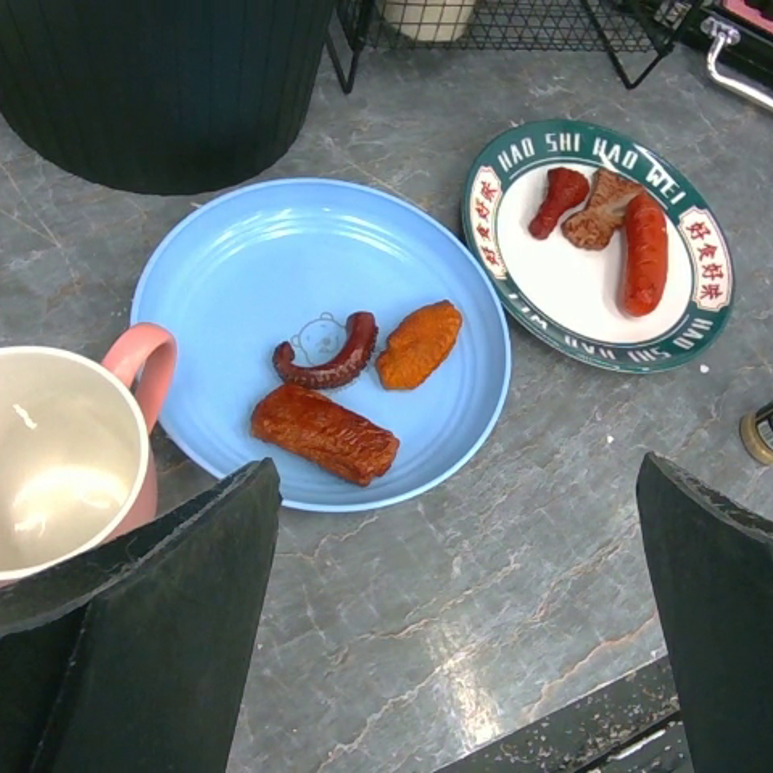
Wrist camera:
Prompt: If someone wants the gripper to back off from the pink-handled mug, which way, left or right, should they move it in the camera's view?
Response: Right

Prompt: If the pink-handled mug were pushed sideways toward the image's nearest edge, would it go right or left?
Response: Left

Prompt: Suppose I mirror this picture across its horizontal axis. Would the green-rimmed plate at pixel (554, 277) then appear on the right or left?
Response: Right

